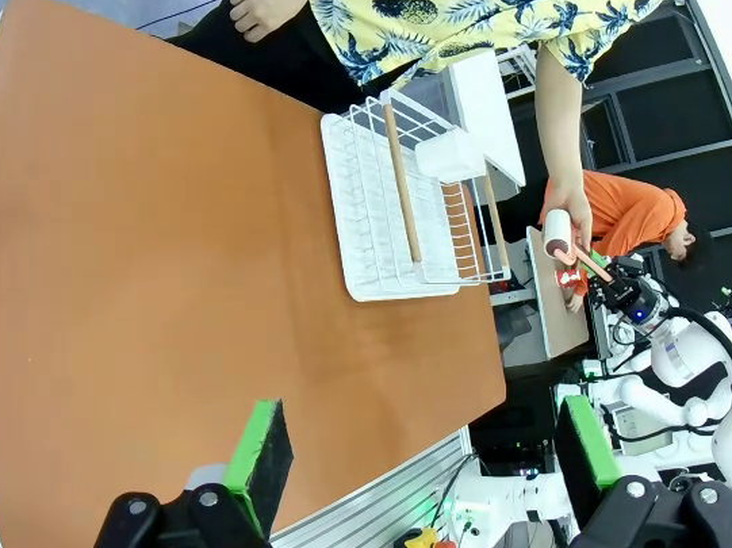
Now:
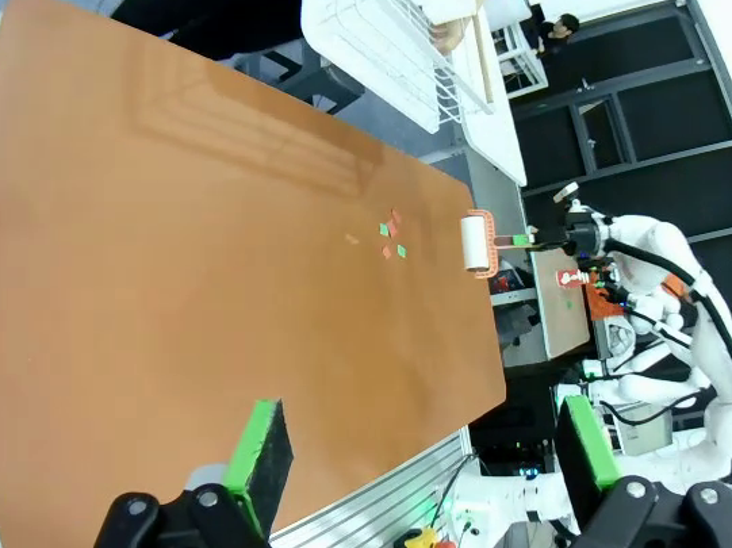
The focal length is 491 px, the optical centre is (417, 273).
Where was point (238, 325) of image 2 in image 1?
[238, 326]
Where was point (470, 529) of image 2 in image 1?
[470, 529]
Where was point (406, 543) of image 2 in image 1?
[406, 543]
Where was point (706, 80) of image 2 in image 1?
[706, 80]
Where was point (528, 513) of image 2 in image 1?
[528, 513]
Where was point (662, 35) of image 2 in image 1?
[660, 35]
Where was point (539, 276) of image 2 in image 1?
[538, 277]
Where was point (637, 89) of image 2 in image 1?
[636, 89]
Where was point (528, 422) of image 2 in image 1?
[528, 422]
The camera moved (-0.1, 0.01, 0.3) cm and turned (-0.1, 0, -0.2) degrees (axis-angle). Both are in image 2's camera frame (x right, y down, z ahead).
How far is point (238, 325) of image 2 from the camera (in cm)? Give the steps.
Same point in image 1: (238, 326)
Lens distortion: too large to triangulate
Depth by eye: about 53.5 cm
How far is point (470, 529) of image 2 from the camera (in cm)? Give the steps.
Same point in image 1: (470, 529)
Lens distortion: too large to triangulate
Depth by eye: about 101.2 cm
